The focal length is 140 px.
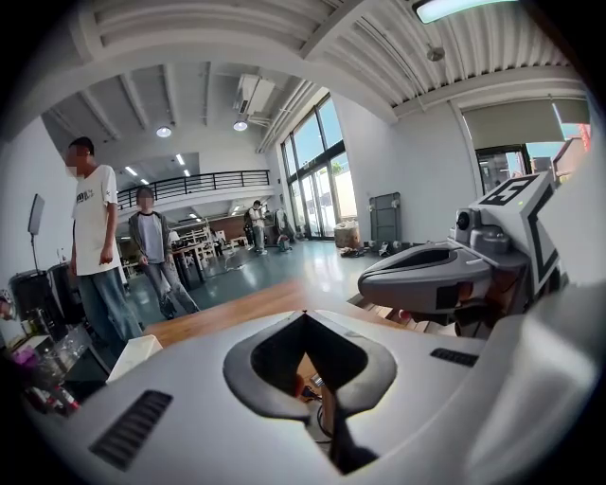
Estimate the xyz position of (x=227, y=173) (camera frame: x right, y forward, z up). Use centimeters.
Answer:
(-312.1, 518.8, 282.9)

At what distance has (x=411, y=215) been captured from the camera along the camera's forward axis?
7.005ft

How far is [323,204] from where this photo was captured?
14.324ft

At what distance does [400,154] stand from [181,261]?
4379mm

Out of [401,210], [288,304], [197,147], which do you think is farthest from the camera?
[197,147]

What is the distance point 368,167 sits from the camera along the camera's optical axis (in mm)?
2574

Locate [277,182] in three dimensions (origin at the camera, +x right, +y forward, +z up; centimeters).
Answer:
(-107.7, 576.5, 254.5)

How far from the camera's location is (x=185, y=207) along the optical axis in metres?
4.64

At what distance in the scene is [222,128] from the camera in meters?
4.63

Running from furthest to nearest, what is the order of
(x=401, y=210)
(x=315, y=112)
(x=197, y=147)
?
(x=197, y=147), (x=315, y=112), (x=401, y=210)

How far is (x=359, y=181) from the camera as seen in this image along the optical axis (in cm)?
282.7

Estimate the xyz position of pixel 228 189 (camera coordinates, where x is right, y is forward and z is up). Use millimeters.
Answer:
(-3017, 5221, 2116)

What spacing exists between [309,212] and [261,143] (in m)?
3.75

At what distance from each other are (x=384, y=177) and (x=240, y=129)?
206.72 inches

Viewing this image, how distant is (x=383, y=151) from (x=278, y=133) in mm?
4394

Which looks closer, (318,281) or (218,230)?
(318,281)

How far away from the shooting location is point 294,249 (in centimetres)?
418.4

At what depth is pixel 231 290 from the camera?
206.0 centimetres

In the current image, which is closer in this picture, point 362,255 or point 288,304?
point 288,304

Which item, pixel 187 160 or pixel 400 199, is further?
pixel 187 160

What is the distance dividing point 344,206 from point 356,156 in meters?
1.35

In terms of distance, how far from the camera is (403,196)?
2.18 meters

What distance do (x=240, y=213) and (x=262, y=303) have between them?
688.9 cm
